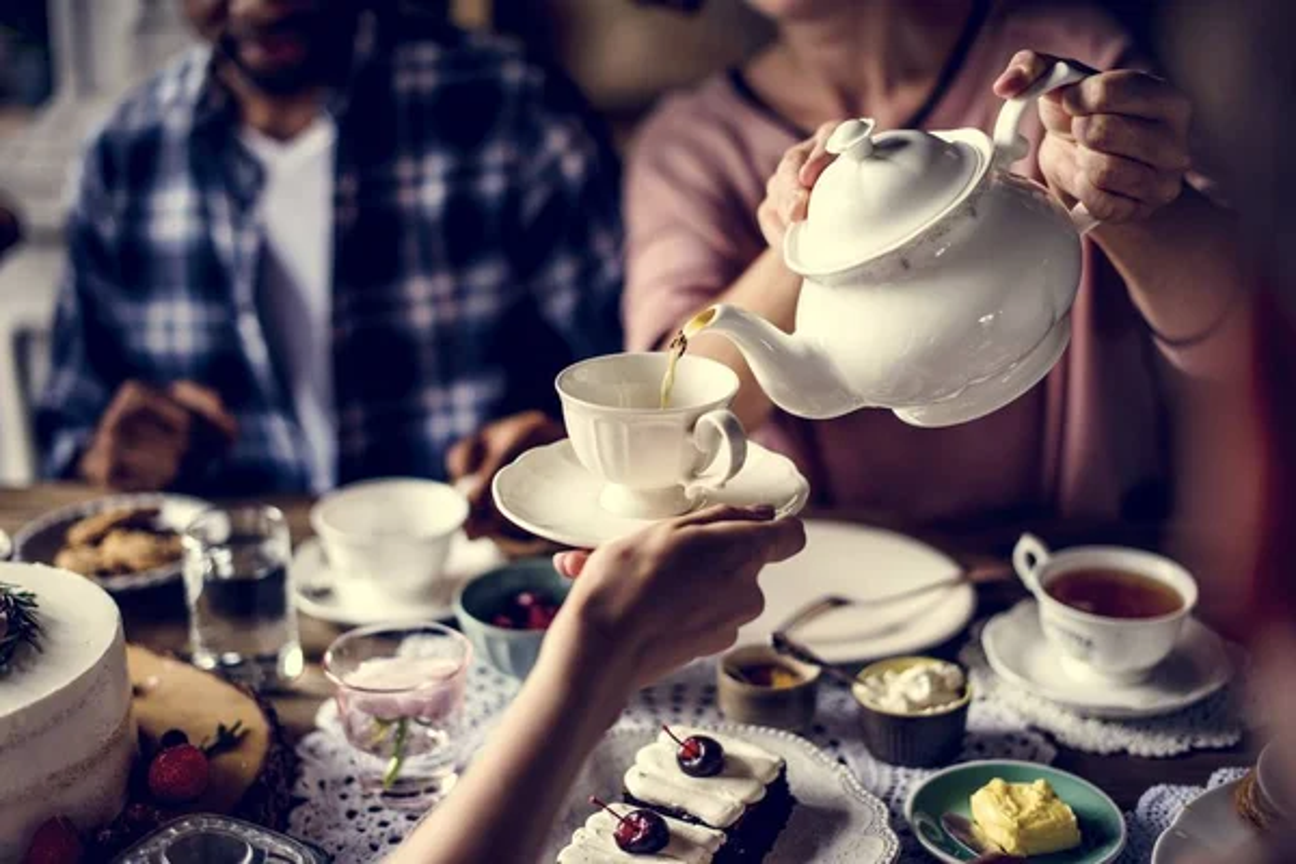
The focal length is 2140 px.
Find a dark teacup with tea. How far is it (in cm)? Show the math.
Pixel: (1107, 605)
Edge pixels: (1014, 567), (1178, 633)
Span in the image = sqrt((1178 - 1014)^2 + (633 - 567)^2) = 177 px
Real span: about 10.1 cm
Depth = focal length * real span / span in the image = 2140 * 10.1 / 177 = 122.1 cm
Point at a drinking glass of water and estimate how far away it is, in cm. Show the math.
Pixel: (243, 597)
Edge pixels: (227, 508), (258, 687)
Span in the image = sqrt((258 - 227)^2 + (687 - 508)^2) = 182 px
Real span: about 10.9 cm
Depth = focal length * real span / span in the image = 2140 * 10.9 / 182 = 128.2 cm
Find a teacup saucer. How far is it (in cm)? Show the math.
Pixel: (590, 525)
Edge pixels: (495, 500), (808, 484)
Span in the image = sqrt((808 - 495)^2 + (500 - 484)^2) = 313 px
Real span: about 15.2 cm
Depth = focal length * real span / span in the image = 2140 * 15.2 / 313 = 103.9 cm
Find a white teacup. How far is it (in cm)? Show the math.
Pixel: (653, 433)
Edge pixels: (558, 392), (741, 467)
Span in the image = sqrt((741 - 558)^2 + (467 - 392)^2) = 198 px
Real span: about 9.4 cm
Depth = focal length * real span / span in the image = 2140 * 9.4 / 198 = 101.6 cm
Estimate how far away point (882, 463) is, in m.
1.64
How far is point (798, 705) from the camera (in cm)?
116.6
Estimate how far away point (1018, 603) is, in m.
1.30
